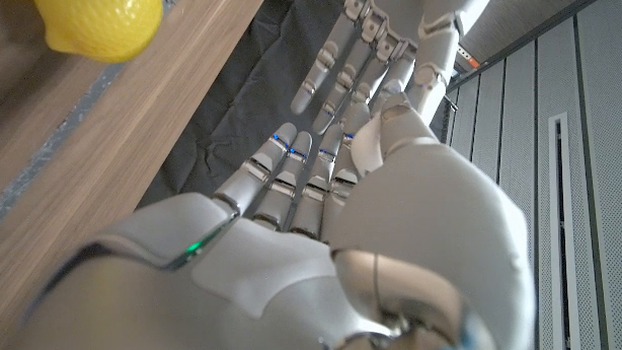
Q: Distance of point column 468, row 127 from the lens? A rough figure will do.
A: 173 cm
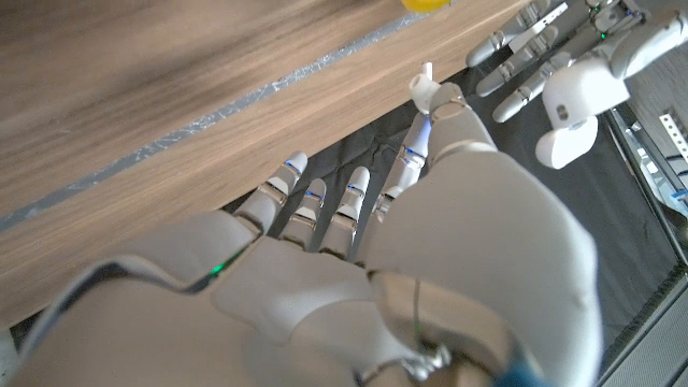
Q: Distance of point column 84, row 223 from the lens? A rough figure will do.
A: 28 cm
